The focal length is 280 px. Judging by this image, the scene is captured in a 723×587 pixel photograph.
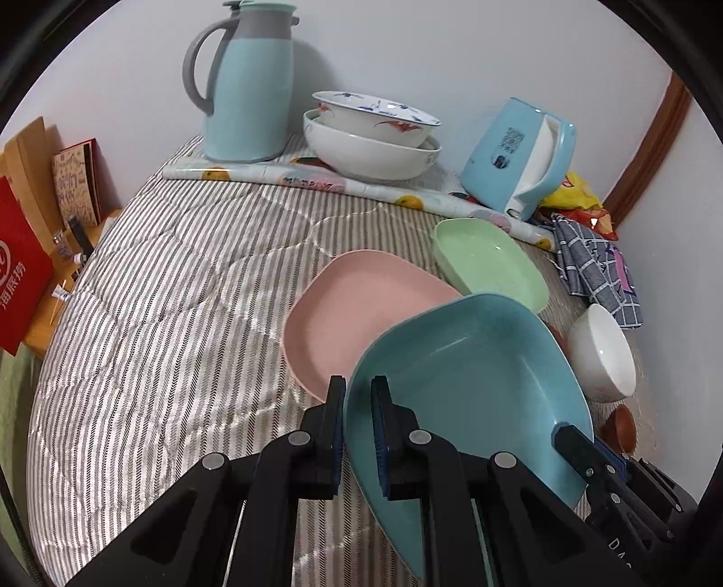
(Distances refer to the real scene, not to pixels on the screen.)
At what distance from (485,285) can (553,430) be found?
0.191m

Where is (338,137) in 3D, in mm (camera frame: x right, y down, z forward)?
(-20, -195, 261)

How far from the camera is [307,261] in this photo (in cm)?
25.0

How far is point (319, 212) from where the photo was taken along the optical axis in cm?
29.3

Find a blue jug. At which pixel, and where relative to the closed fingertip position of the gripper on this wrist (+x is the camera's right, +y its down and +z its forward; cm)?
(249, 86), offset (-12.9, -30.8, 10.0)

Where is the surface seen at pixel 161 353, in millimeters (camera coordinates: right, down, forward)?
(-146, 30, 169)

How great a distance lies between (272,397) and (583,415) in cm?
20.4

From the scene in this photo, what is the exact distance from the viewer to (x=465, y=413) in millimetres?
137

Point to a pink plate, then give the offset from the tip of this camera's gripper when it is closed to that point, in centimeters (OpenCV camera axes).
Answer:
[362, 312], offset (0.4, -3.6, 9.1)

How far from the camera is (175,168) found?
0.881 feet

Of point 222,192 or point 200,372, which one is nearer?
point 200,372

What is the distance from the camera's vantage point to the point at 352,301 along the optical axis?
223 millimetres

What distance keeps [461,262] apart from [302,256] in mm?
178

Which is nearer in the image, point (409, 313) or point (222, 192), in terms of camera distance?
point (409, 313)

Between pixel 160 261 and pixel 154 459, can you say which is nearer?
pixel 154 459

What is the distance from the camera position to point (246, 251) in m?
0.239

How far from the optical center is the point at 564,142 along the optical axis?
0.773 ft

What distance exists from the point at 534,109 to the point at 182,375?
0.522 metres

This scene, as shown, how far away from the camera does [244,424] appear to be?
0.161 metres
